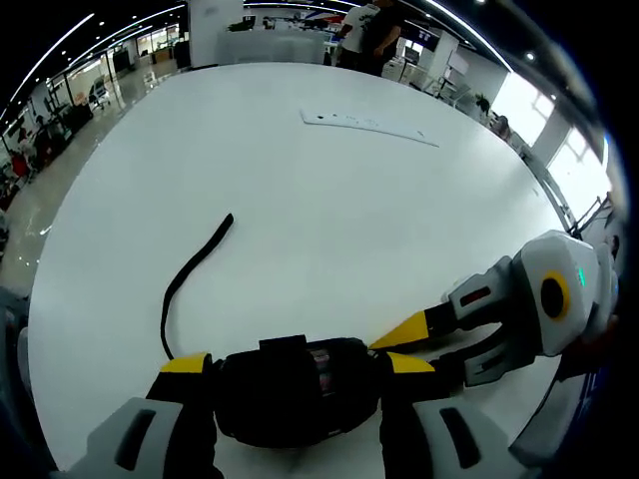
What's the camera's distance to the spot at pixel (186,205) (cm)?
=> 19.2 centimeters
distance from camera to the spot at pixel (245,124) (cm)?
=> 27.7 centimeters
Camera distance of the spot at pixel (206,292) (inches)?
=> 6.1 inches
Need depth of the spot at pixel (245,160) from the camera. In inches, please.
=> 9.2 inches
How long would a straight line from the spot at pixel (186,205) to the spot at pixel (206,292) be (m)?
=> 0.101 meters
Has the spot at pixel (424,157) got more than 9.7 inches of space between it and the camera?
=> yes
